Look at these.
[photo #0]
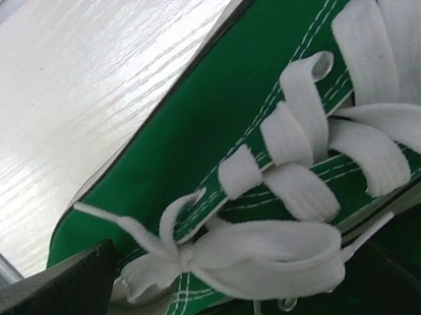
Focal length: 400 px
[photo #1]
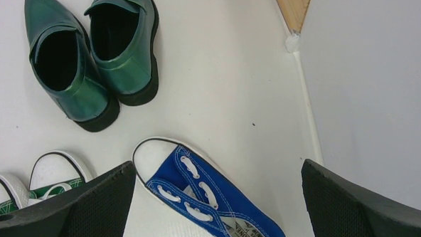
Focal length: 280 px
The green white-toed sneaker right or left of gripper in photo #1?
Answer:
left
